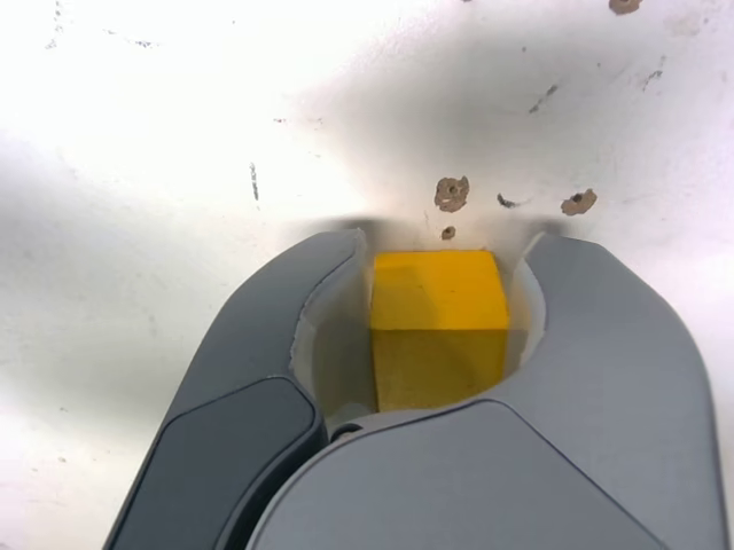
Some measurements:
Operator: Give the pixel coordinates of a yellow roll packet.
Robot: Not in the image
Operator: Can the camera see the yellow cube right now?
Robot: Yes
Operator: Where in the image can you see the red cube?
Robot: Not in the image
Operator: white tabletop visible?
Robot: Yes
